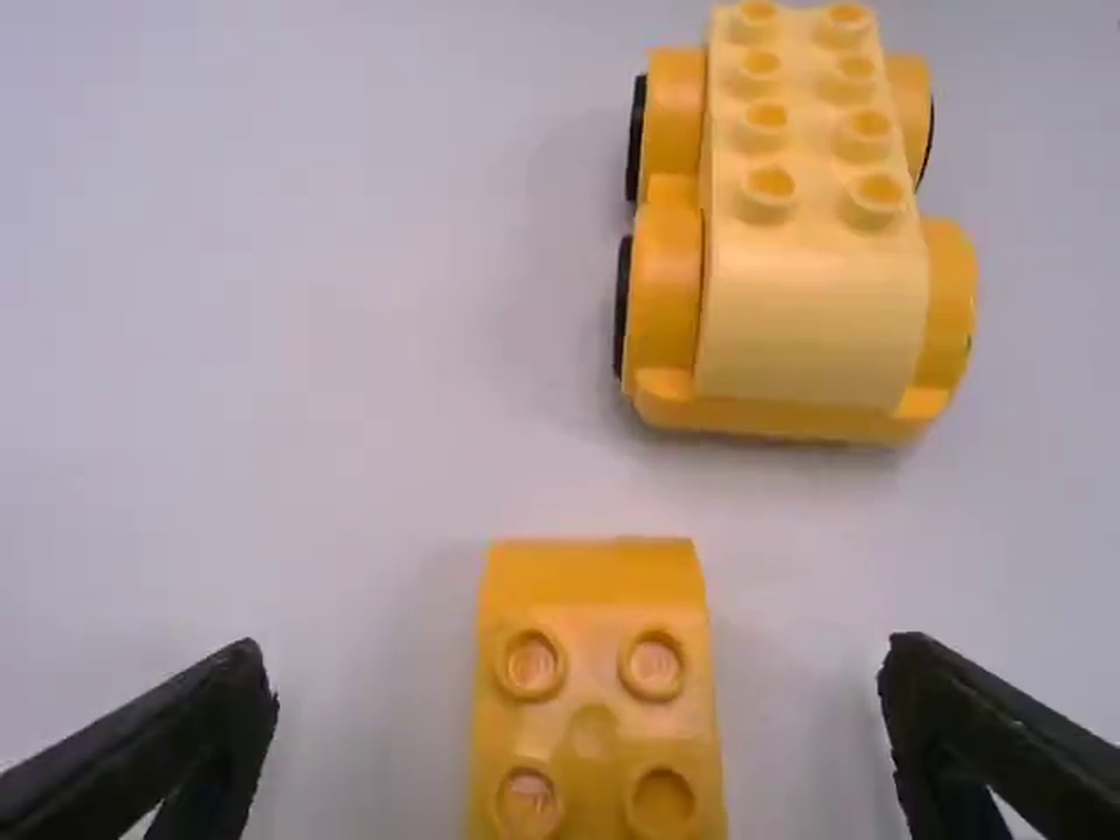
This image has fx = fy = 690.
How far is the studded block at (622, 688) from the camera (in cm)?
9.0
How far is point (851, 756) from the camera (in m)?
0.104
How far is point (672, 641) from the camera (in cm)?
9.0
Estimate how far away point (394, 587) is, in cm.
11.9
